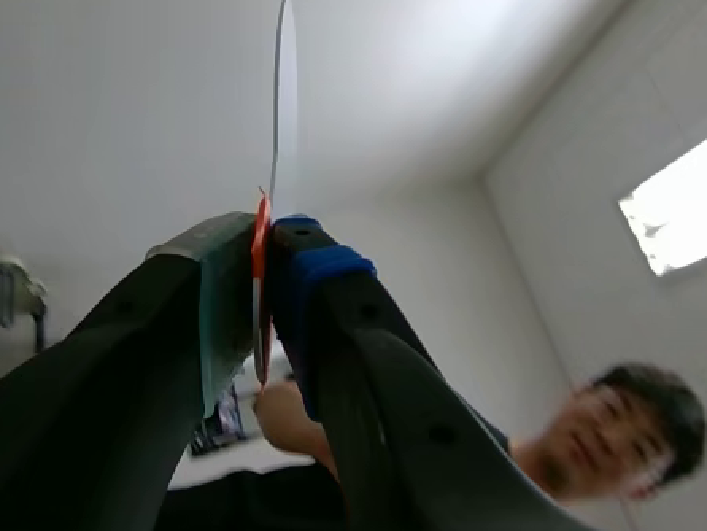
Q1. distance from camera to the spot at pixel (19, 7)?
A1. 1.08 meters.

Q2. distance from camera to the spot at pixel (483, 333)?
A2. 2.51 meters.

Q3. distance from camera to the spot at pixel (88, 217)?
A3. 1.90 meters.

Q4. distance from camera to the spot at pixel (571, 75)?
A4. 2.00 meters.

